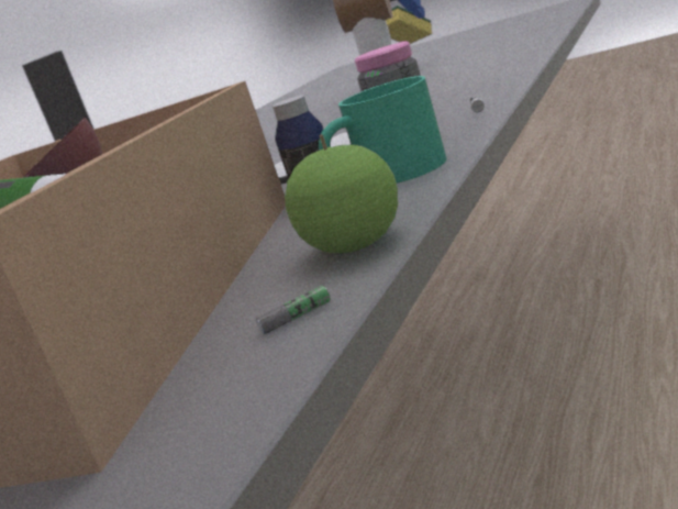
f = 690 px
- As seen in the photo, which lies farther from the camera: the mug at column 393, row 126 or the sponge at column 408, row 26?
= sponge
- Answer this for the image: the battery at column 292, row 310 closer to the camera than the spot at column 615, row 316? Answer yes or no.
= yes
- From where this photo was taken, how far away is the spot at column 141, row 280, in inches? A rough figure will do. Digits only.
= 14
- camera to the spot at column 11, row 435 distance pls
Give it in inches. A rough figure will do. Digits only.
= 12
- I need to know if the spot at column 179, row 491 is closer than 4.3 inches to the camera. Answer yes or no.
= no
- Is the spot at column 186, row 284 less than 10 inches out from the lens? Answer yes or no.
= no
- I'm wondering how far the battery at column 292, row 310 is from the sponge at column 408, row 26. Give it in inches. A rough figure will do. Digits only.
= 38
